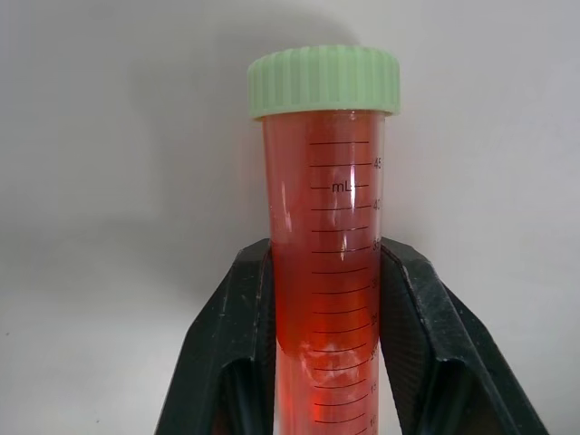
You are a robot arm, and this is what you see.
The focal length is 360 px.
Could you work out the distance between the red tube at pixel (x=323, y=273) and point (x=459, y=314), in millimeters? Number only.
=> 28
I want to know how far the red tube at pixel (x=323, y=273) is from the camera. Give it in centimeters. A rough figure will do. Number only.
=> 8
